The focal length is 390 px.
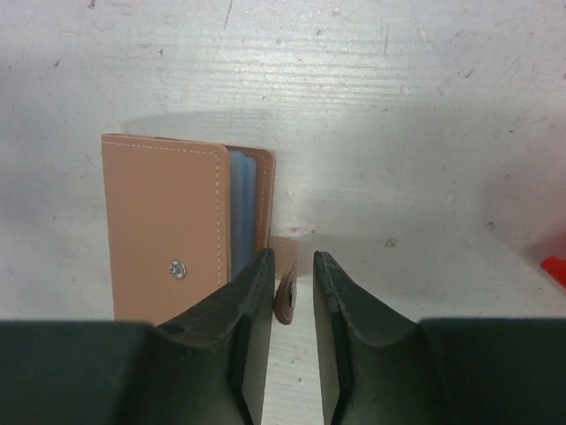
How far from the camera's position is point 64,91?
7.49 inches

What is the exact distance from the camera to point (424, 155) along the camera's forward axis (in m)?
0.162

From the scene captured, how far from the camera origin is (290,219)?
0.595ft

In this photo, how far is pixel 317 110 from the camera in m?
0.167

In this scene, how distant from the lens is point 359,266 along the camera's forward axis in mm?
180

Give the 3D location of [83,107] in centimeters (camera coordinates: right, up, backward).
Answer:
(-9.7, 5.1, -19.0)

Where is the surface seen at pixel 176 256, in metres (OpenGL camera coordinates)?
(-0.043, -0.018, -0.157)

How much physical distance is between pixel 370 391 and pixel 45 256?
0.713 feet

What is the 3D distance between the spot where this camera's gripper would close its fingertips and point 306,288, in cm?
4.4

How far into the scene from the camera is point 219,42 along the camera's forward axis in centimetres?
16.9

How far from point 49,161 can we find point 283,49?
0.133 meters

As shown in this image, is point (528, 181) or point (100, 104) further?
point (100, 104)

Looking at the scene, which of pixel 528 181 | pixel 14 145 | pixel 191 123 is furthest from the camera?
pixel 14 145

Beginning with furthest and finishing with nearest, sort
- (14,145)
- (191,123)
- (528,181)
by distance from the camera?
(14,145), (191,123), (528,181)

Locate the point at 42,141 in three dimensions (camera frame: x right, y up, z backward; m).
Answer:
(-0.122, 0.036, -0.199)

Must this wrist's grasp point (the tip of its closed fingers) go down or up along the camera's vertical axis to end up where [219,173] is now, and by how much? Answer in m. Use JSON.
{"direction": "up", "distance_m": 0.032}

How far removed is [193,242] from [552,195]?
0.489ft

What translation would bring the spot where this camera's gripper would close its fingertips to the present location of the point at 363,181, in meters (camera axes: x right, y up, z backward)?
(0.032, 0.032, -0.021)

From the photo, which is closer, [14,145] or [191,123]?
[191,123]

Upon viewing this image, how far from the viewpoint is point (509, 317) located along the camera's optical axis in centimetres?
17.0

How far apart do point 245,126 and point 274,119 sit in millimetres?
14

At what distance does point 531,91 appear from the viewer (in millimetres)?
147

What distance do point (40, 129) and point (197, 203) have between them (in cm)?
11.2

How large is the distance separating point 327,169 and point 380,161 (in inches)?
0.93

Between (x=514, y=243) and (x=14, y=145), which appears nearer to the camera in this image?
(x=514, y=243)

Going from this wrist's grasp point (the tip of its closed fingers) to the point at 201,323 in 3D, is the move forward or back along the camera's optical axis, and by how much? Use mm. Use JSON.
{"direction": "back", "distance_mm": 72}

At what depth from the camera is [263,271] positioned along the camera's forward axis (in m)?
0.117
